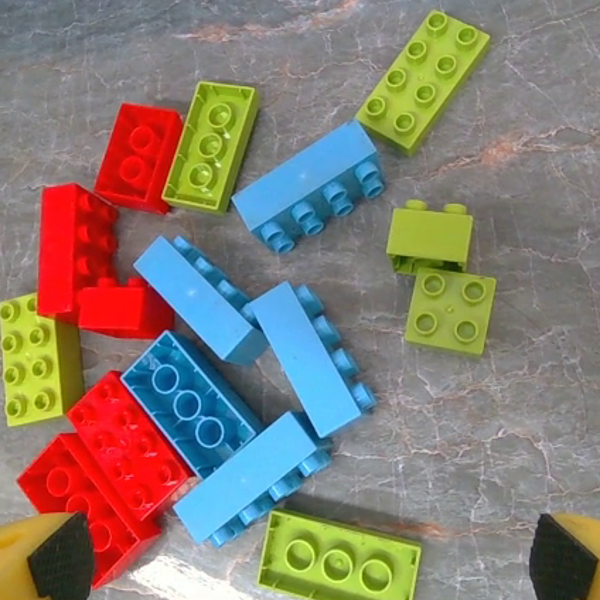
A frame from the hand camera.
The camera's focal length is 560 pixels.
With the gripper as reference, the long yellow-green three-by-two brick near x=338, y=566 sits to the right.
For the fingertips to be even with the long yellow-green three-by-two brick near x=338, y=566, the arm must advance 4 in.
